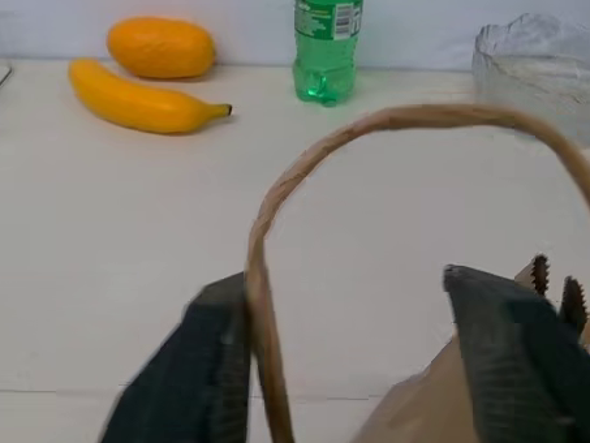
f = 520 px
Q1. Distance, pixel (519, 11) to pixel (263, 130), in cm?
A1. approx. 31.5 cm

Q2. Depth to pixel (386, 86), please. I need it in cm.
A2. approx. 56.3 cm

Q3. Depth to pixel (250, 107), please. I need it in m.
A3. approx. 0.523 m

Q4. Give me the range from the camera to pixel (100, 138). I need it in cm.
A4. approx. 46.6 cm

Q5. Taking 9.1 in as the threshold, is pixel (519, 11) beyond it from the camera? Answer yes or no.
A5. yes

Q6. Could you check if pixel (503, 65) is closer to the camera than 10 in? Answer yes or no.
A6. no

